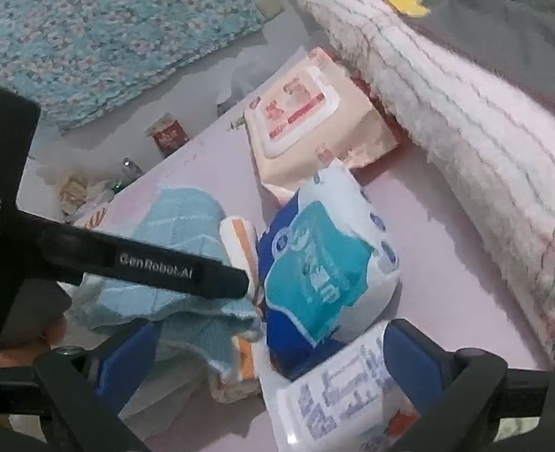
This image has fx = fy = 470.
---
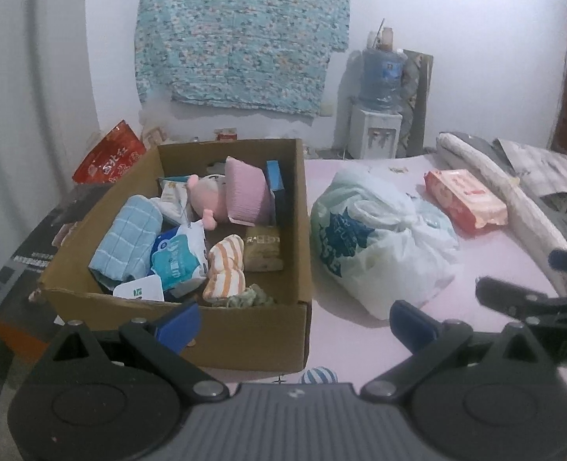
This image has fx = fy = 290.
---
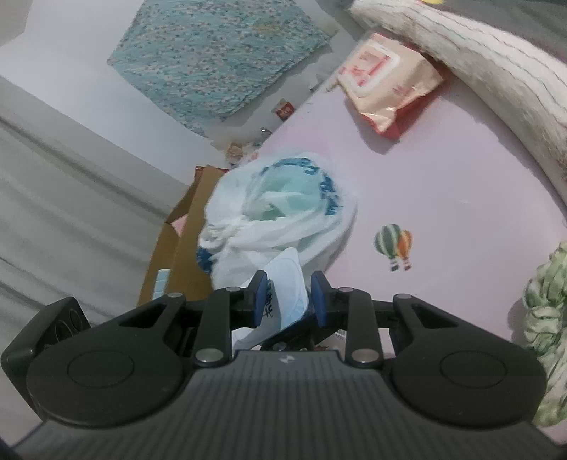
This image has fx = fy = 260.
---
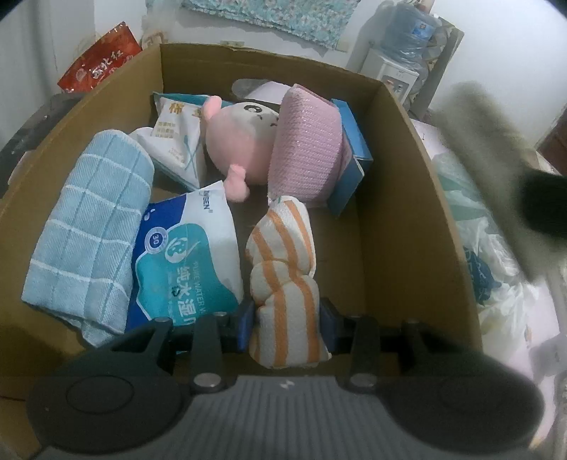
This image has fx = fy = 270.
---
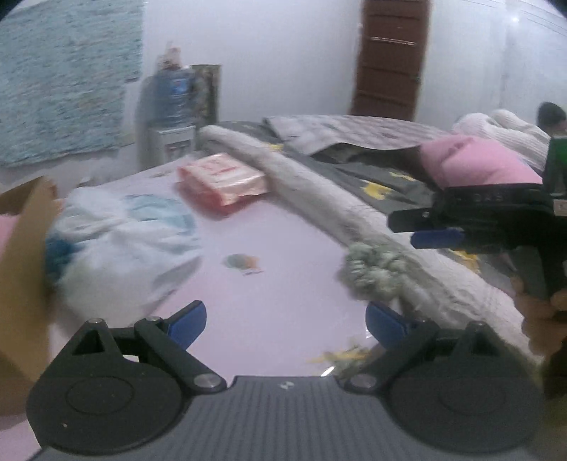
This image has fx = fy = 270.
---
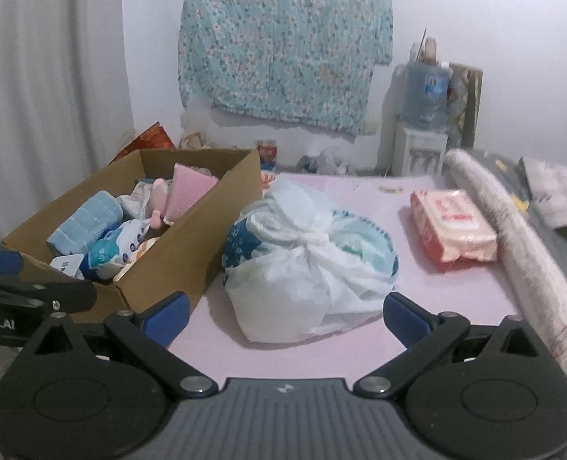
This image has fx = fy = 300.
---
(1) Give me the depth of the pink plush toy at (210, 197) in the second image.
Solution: 479 millimeters.
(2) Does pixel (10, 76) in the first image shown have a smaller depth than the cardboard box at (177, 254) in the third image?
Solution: No.
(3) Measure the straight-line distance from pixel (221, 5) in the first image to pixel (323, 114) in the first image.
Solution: 1513 millimeters.
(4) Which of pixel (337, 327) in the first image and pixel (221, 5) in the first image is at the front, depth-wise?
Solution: Pixel (337, 327) in the first image.
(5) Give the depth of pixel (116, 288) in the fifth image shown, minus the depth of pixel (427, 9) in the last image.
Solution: -1066 millimeters.
